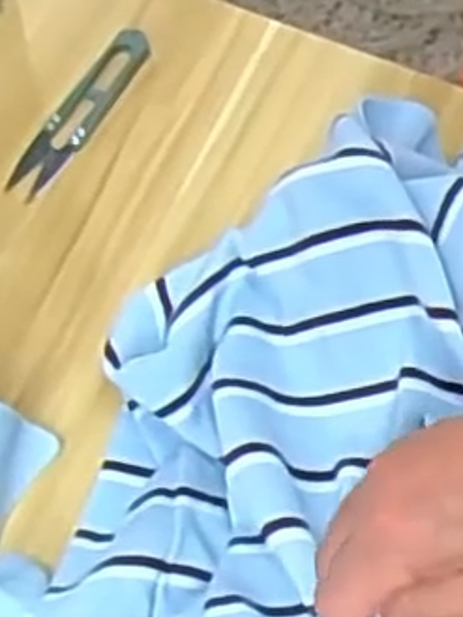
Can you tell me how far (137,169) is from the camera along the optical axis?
59.9 centimetres

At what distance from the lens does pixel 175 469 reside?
0.514 metres

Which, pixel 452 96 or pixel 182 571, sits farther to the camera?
pixel 452 96

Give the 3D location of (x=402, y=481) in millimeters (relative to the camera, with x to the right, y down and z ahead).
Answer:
(52, 52, 352)

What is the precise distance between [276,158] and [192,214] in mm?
52

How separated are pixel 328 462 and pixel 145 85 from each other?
24.0cm

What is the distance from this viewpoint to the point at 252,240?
50.4 centimetres

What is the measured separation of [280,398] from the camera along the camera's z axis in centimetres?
49.1

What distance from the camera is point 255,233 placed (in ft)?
1.645

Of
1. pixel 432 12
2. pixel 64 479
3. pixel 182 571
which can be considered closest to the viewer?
pixel 182 571

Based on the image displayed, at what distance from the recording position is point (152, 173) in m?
0.596

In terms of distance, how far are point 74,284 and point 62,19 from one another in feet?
0.504

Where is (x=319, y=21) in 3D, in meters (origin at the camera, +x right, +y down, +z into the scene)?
(0.114, -0.369, 1.501)

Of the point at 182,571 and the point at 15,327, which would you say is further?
the point at 15,327

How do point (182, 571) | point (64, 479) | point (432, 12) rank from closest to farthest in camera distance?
point (182, 571)
point (64, 479)
point (432, 12)

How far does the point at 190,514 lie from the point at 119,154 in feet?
0.663

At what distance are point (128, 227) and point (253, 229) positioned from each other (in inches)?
4.20

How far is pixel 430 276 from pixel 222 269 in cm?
11.3

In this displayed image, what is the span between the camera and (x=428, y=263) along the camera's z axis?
441 mm

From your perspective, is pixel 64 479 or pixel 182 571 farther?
pixel 64 479

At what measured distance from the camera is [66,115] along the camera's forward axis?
1.978ft

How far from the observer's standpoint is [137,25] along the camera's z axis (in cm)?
62.0

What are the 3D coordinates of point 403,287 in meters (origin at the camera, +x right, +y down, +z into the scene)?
(0.067, -0.008, 0.454)
